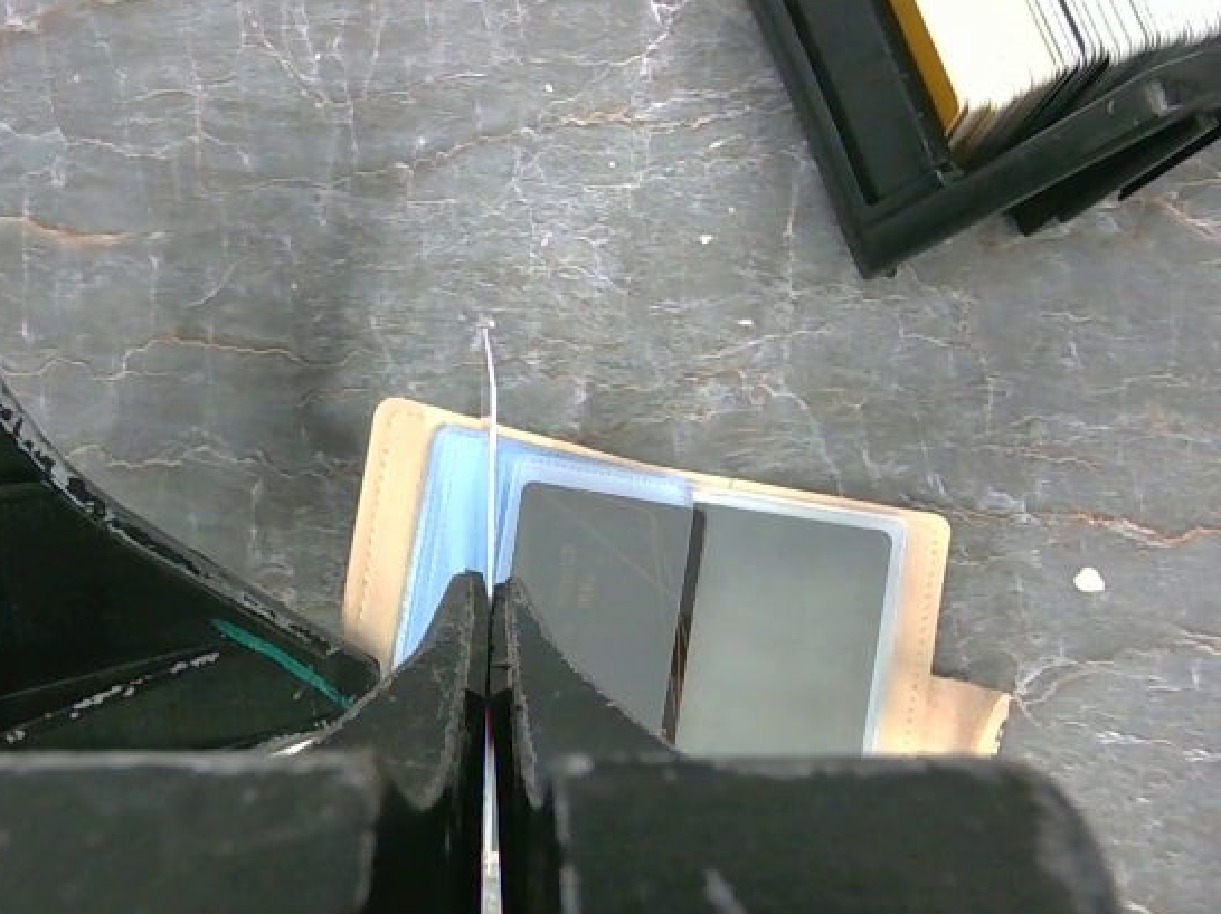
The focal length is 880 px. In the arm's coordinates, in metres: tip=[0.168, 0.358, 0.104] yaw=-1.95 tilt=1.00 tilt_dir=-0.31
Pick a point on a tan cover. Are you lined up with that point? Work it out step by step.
Tan cover: pixel (935, 716)
Spot straight below the gripper: (526, 598)
Gap right in the image: about 0.108 m
Gap up in the image: about -0.031 m
Image right, in the arm's axes = (cos(yaw), sin(yaw)) = (cos(-1.95), sin(-1.95)) = (-0.370, -0.929)
Image up, in the arm's axes = (-sin(yaw), cos(yaw)) = (0.929, -0.370)
Move = gap right * image right + gap up * image up = 0.108 * (-0.370, -0.929) + (-0.031) * (0.929, -0.370) = (-0.069, -0.089) m
New position = tip + move = (0.168, 0.358) + (-0.069, -0.089) = (0.099, 0.269) m
Distance to move = sqrt((-0.069)^2 + (-0.089)^2) = 0.113 m
Lined up (within 0.02 m)? 0.113 >= 0.02, so no
